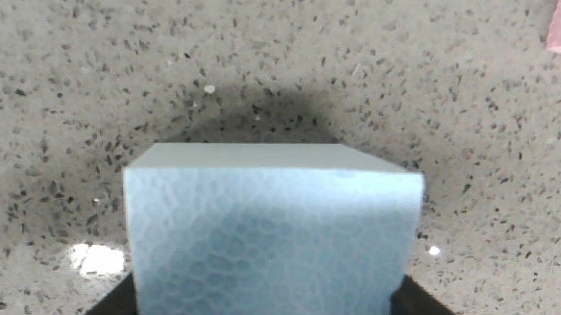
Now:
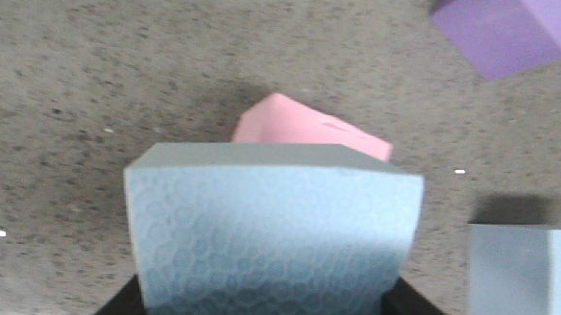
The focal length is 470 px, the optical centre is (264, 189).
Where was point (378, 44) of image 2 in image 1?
out of view
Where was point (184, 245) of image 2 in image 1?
moved
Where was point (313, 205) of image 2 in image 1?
moved
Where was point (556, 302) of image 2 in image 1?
out of view
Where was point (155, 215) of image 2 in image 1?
moved
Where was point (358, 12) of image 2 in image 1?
out of view
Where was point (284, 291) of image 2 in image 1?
moved
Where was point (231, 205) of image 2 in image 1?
moved
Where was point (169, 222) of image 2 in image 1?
moved
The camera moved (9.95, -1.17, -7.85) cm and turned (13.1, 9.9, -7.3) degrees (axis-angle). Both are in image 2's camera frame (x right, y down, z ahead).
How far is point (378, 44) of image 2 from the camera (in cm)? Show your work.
Match in image 1: out of view, so can't triangulate
Estimated depth ≈ 28.9 cm
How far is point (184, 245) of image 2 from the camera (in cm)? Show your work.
Match in image 1: it moved, so can't triangulate
Estimated depth ≈ 9.2 cm
